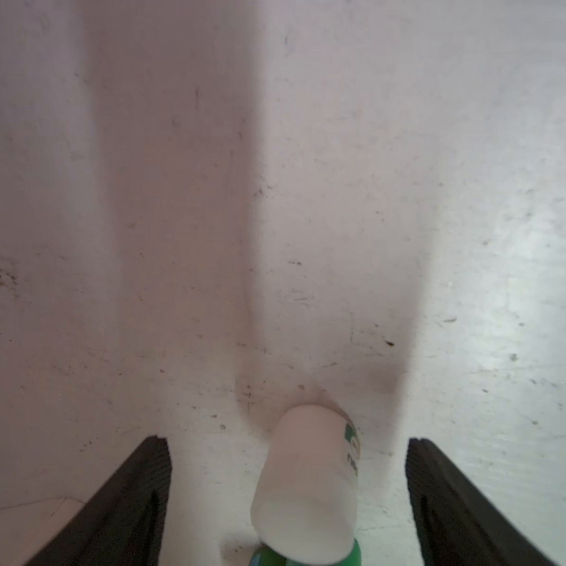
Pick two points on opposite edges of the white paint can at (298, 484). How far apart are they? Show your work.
Real size ≈ 3.1 cm
Opposite edges: (256, 485), (357, 484)
Size in the image = √((357 - 256)² + (485 - 484)²) = 101 px
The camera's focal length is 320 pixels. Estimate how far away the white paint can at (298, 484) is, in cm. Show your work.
Distance = focal length × real size / size in the image = 320 × 3.1 / 101 = 9.8 cm
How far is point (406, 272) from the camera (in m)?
0.09
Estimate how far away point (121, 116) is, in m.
0.10
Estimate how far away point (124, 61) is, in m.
0.09
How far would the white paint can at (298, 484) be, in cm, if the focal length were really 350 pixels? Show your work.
Distance = focal length × real size / size in the image = 350 × 3.1 / 101 = 10.7 cm
